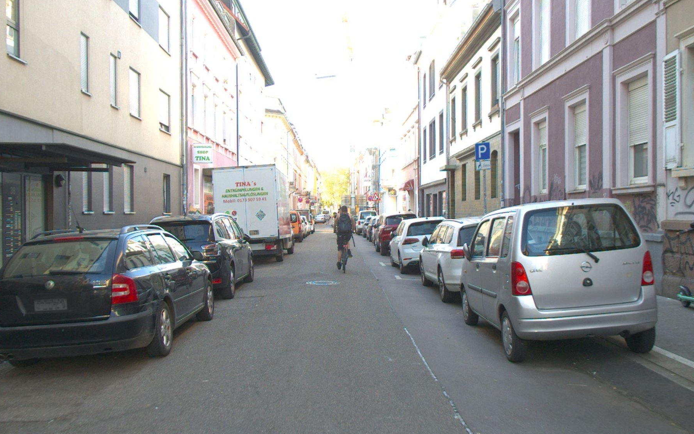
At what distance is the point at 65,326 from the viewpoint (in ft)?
20.2

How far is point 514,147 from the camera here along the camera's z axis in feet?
67.7

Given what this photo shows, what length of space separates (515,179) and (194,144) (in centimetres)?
1351

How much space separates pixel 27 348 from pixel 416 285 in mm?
9074

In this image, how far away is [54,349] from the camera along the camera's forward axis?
6122 millimetres

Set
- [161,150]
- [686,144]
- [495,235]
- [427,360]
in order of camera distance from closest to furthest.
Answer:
[427,360]
[495,235]
[686,144]
[161,150]

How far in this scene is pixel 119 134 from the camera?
18003 mm

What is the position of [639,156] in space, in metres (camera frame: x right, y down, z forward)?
(5.78, -1.14, 12.41)

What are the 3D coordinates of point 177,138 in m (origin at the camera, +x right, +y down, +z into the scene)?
(-6.67, -2.93, 24.57)

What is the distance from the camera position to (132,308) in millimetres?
6349

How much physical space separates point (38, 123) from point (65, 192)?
177cm

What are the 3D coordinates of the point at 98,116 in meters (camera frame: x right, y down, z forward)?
(-6.52, -2.51, 16.42)

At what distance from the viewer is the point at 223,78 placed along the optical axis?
113ft

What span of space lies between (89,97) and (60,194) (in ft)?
9.82

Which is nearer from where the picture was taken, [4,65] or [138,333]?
[138,333]

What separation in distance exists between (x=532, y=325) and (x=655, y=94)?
22.0 feet

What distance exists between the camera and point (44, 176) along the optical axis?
13.5m

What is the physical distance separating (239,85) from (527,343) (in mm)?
35740

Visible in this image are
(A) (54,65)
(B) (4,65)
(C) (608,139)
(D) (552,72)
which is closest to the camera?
(B) (4,65)

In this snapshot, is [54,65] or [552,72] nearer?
[54,65]

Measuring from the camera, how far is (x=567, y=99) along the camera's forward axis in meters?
15.3

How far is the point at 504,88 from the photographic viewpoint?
69.3ft
